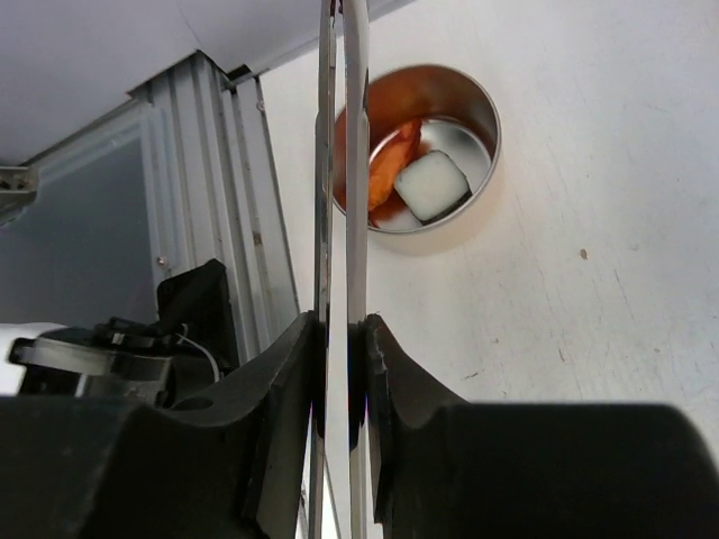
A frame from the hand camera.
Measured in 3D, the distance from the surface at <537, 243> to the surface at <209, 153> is 12.4 inches.
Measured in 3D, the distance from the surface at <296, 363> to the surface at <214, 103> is 16.2 inches.
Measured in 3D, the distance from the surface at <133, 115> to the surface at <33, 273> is 8.1 inches.
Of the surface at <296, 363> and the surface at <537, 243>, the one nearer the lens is the surface at <296, 363>.
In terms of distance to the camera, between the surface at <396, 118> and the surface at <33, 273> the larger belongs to the surface at <33, 273>.
